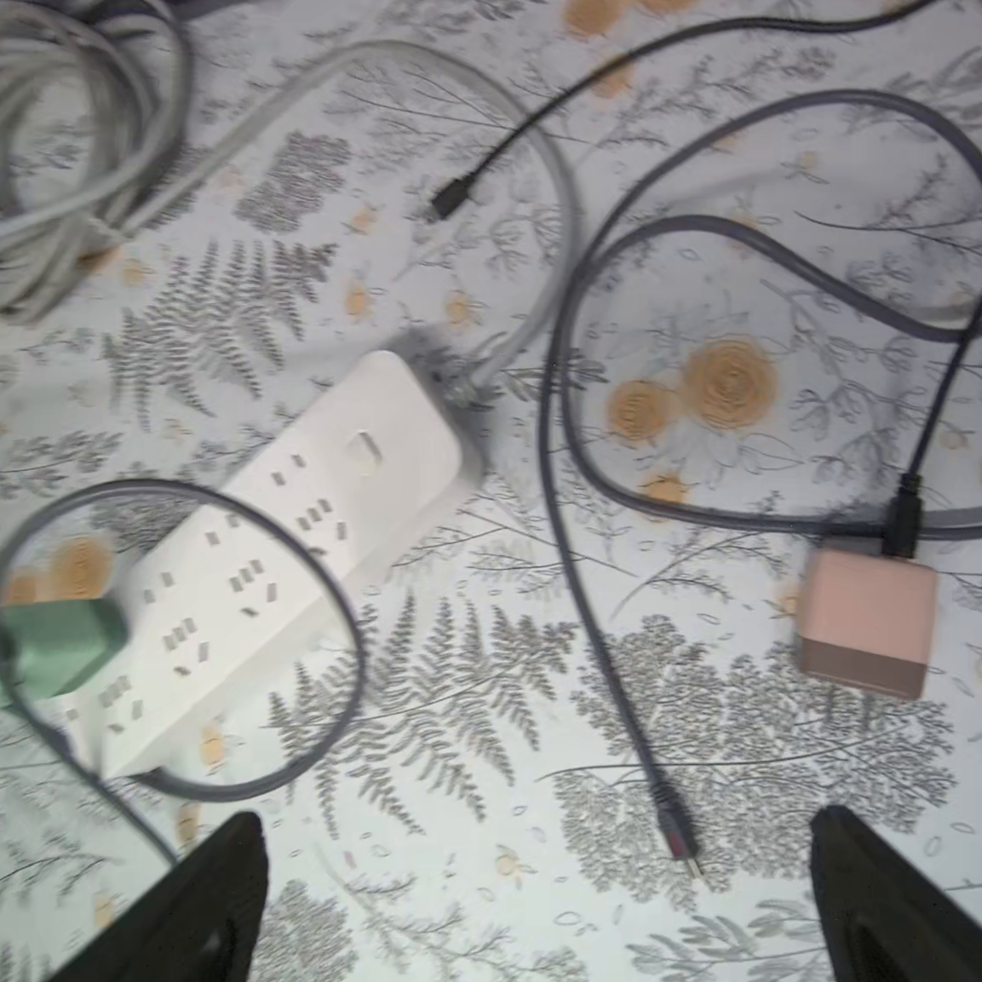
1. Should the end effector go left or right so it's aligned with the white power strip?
Left
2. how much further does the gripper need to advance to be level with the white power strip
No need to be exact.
About 175 mm
